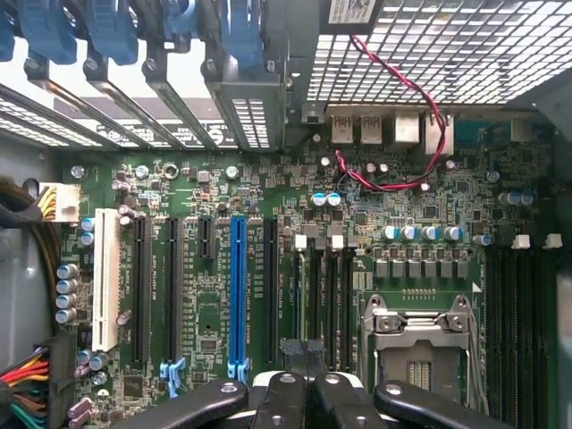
- sensor-to-green fibreglass motherboard near (206, 178) distance: 225 mm
- the surface at (540, 171) distance from viewpoint: 231 mm
- distant one of the surface at (83, 89), the surface at (550, 104): the surface at (550, 104)
- the surface at (134, 262) camera range: 217 mm
